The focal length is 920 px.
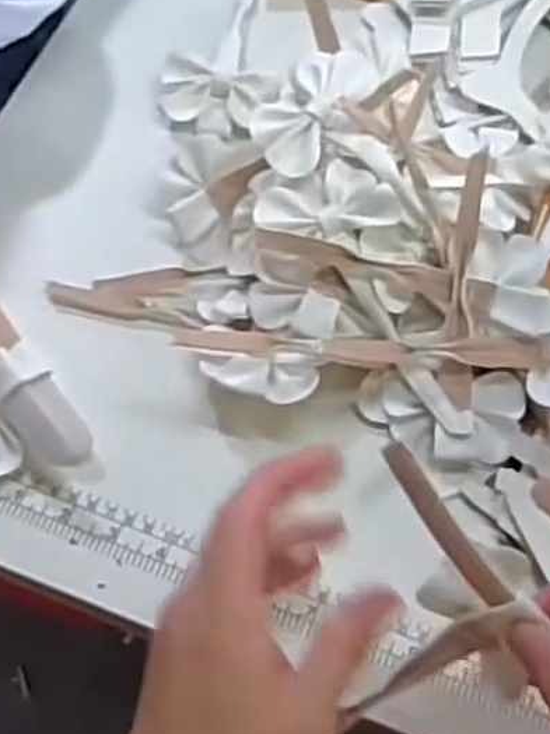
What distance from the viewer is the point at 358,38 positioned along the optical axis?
1.716 feet

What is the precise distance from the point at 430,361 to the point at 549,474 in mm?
80

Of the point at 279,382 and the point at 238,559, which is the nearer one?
the point at 238,559

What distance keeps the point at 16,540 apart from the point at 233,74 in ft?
0.981

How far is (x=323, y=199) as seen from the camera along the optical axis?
457mm

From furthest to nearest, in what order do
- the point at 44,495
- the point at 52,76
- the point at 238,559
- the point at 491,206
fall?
the point at 52,76 > the point at 491,206 > the point at 44,495 > the point at 238,559

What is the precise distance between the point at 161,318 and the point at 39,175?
12.5 centimetres

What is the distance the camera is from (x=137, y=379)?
47.0 centimetres

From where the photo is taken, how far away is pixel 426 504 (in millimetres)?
335

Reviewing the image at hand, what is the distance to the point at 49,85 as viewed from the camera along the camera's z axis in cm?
57.0

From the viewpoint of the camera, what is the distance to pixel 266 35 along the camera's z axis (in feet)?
1.944

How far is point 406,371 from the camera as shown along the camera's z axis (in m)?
0.460

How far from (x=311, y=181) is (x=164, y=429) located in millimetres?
142

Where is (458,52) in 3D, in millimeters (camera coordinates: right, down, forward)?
(108, -184, 561)

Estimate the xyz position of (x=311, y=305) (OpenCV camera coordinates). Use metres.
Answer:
(0.018, -0.029, 0.455)

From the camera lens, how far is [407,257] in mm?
467

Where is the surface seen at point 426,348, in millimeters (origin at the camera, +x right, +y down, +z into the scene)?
(74, -8, 452)

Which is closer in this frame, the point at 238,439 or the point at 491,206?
the point at 238,439

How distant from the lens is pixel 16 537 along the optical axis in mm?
438

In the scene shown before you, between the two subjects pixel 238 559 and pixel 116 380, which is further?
pixel 116 380

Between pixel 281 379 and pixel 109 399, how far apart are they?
8.9cm

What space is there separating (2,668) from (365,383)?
32.40 inches

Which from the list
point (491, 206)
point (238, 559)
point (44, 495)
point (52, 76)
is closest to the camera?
point (238, 559)
